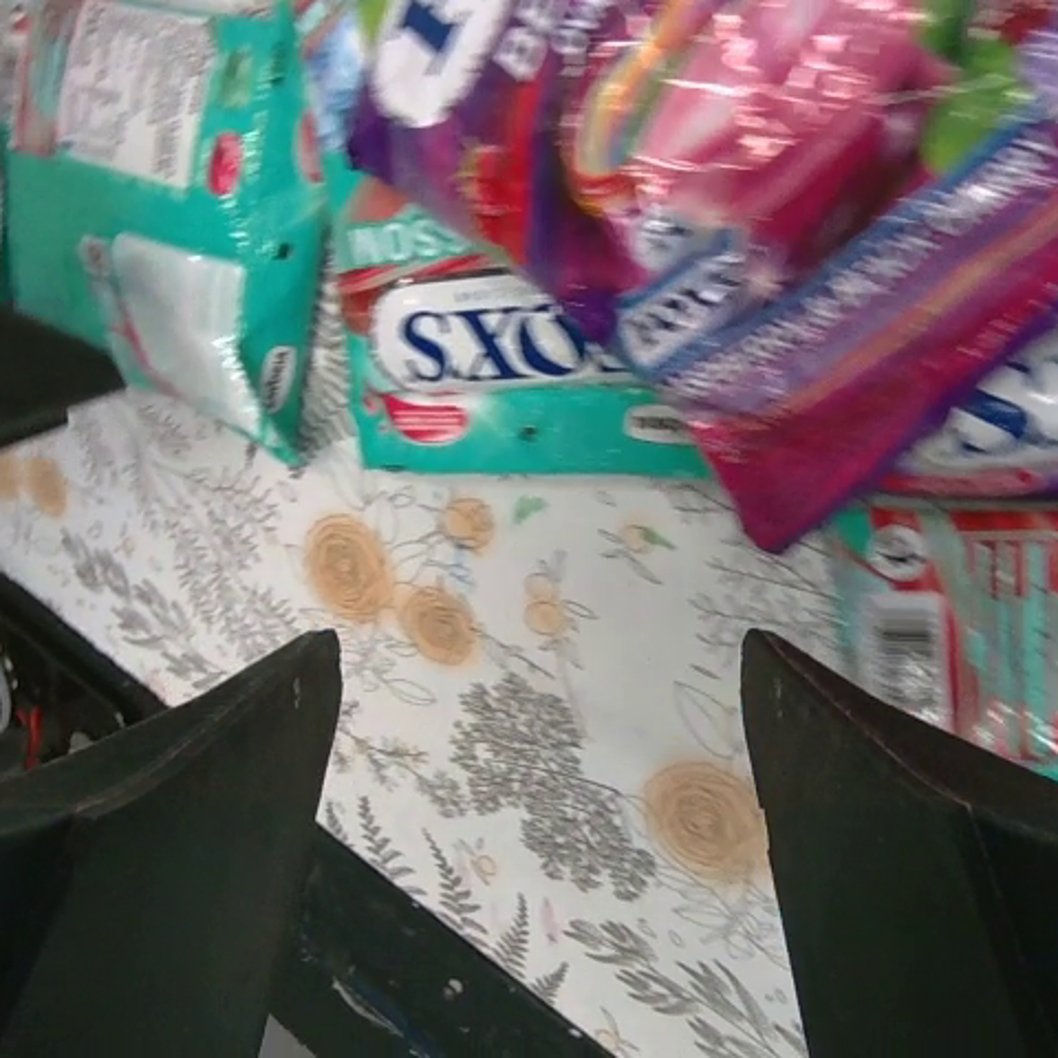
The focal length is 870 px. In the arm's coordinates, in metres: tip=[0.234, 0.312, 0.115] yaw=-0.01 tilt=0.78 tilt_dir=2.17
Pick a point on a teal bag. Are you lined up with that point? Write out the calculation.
Teal bag: at (164, 208)
Going straight down, the gripper lands at: (726, 529)
Gap right in the picture ≈ -0.174 m
Gap up in the picture ≈ 0.088 m
Picture right, in the arm's axes = (cos(yaw), sin(yaw)) = (cos(-0.01), sin(-0.01)) = (1.000, -0.010)
Picture up, in the arm's axes = (-sin(yaw), cos(yaw)) = (0.010, 1.000)
Move = gap right × picture right + gap up × picture up = -0.174 × (1.000, -0.010) + 0.088 × (0.010, 1.000) = (-0.173, 0.090) m
New position = tip + move = (0.234, 0.312) + (-0.173, 0.090) = (0.061, 0.402) m
Distance to move = √((-0.173)² + 0.090²) = 0.195 m
Lined up (within 0.02 m)? 0.195 ≥ 0.02, so no
